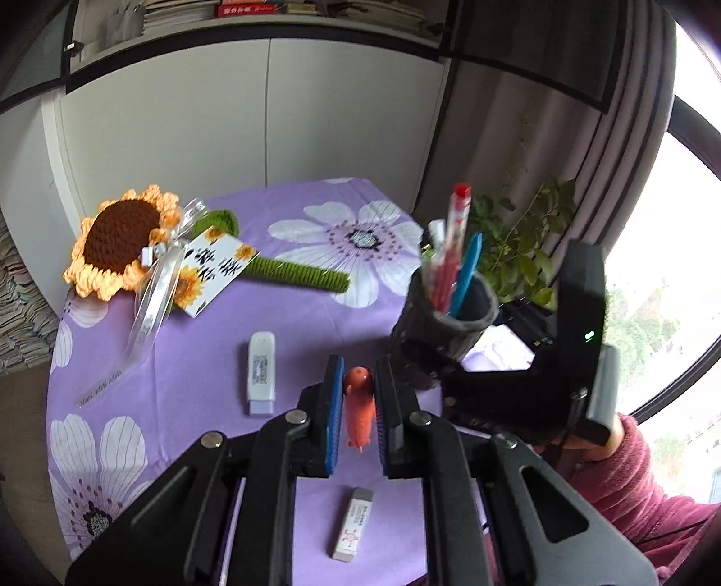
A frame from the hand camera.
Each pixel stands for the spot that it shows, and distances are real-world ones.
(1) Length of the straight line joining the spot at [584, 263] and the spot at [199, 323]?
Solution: 32.7 cm
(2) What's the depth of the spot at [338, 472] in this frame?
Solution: 18.4 cm
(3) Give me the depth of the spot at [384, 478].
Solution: 18.5 cm
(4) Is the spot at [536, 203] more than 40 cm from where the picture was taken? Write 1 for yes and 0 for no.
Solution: 1
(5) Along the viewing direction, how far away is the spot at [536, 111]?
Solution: 49.3 cm
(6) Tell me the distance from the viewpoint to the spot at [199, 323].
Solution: 25.5 cm
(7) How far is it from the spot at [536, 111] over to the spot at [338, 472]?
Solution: 83.8 cm
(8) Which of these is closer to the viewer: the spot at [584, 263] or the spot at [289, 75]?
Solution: the spot at [584, 263]
